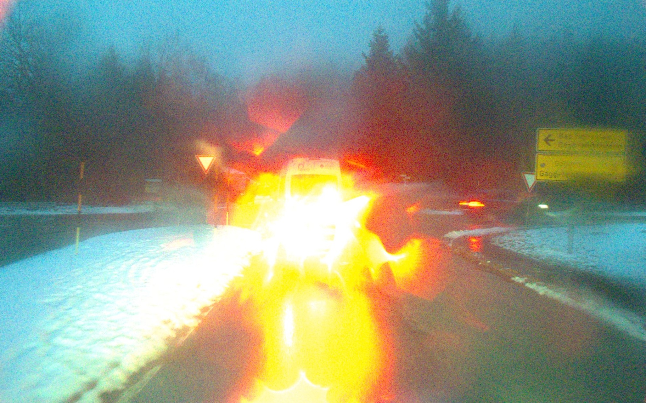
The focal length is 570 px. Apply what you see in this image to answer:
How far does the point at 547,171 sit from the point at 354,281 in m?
7.10

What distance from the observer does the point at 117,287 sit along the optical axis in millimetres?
8155

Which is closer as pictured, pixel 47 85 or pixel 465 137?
pixel 47 85

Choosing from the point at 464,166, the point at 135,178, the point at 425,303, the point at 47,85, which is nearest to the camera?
the point at 425,303

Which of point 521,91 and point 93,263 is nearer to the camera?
point 93,263

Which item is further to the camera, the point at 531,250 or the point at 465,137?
the point at 465,137

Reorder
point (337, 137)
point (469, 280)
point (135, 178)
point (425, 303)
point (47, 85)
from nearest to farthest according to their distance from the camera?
point (425, 303) < point (469, 280) < point (47, 85) < point (135, 178) < point (337, 137)

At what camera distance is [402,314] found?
7692mm

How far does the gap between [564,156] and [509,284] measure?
5.79 metres

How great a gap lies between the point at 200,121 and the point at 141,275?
47.5 feet

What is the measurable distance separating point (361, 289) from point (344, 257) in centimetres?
155

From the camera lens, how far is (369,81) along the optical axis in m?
61.4

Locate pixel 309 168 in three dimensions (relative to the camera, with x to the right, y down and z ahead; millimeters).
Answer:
(-451, -1045, 18954)

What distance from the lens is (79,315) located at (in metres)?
6.29

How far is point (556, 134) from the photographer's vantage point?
48.6ft

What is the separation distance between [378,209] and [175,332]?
4082 centimetres

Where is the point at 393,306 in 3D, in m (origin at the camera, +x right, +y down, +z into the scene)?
(1.01, 1.44, 8.18)

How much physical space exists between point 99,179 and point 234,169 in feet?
82.7

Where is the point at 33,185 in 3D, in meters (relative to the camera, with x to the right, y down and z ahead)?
(-20.15, -1.04, 40.03)

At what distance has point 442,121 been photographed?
57.0 m

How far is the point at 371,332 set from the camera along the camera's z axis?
6627mm

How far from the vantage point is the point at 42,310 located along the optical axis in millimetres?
6362

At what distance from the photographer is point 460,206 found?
3110 cm
